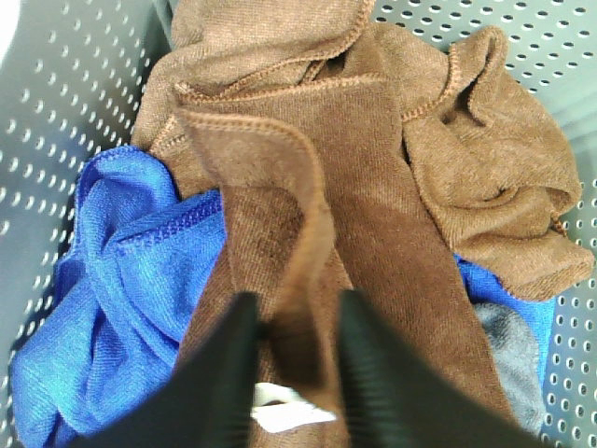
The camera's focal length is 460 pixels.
The photo places the point at (428, 80) at a depth of 9 inches.
Along the camera's viewing axis, the point at (491, 194) is 9 inches out.
Along the camera's viewing axis, the point at (86, 259) is 8 inches out.
